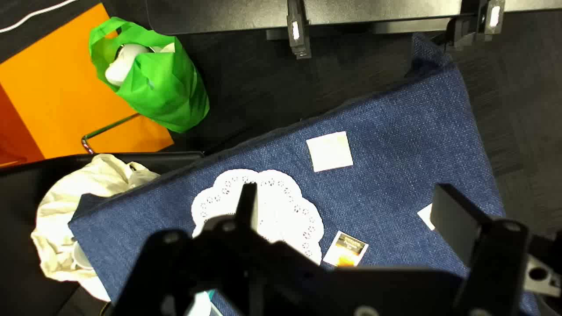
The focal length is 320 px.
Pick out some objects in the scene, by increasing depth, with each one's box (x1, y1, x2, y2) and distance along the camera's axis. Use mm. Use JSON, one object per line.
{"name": "blue denim cloth", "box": [69, 34, 504, 300], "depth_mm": 501}
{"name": "cream sticky note", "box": [306, 131, 353, 172], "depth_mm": 527}
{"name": "white lace doily", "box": [191, 169, 324, 265], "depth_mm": 561}
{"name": "white paper card", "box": [323, 231, 368, 267], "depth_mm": 564}
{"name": "black chair", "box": [0, 152, 203, 315], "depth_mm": 776}
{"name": "green shopping bag", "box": [89, 17, 209, 133], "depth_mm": 1046}
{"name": "orange board", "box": [0, 4, 173, 158], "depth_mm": 1362}

